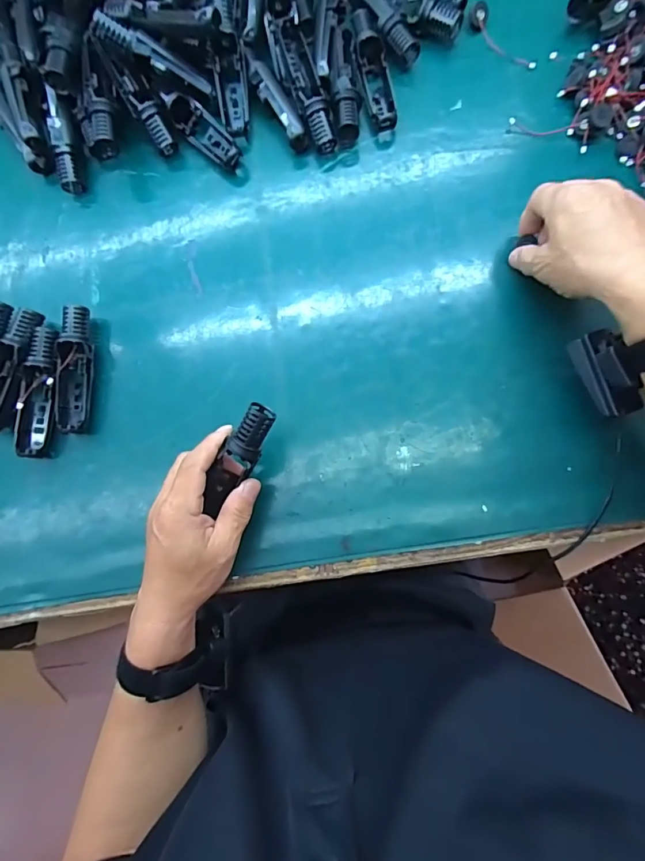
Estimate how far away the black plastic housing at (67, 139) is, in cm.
43.6
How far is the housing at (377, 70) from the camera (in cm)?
43.0
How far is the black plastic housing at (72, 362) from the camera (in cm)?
40.5
